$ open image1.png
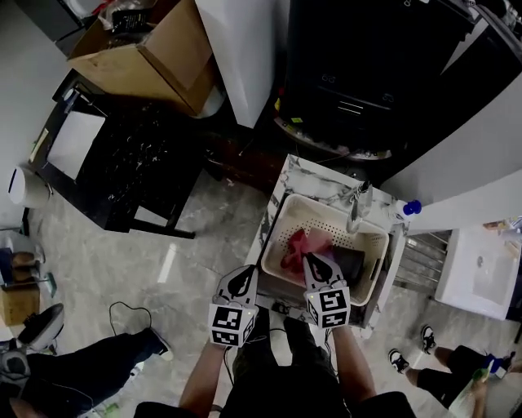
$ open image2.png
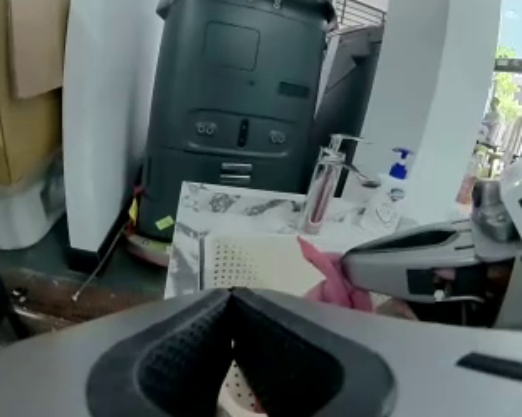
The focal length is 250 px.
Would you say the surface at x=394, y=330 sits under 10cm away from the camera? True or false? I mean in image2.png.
True.
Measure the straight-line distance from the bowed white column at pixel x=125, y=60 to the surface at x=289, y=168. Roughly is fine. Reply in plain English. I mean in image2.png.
Roughly 66cm in a straight line.
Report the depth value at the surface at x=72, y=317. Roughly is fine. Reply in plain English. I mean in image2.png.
I'd say 61cm.
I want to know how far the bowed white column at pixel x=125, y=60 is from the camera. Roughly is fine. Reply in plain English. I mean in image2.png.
It's 65cm away.
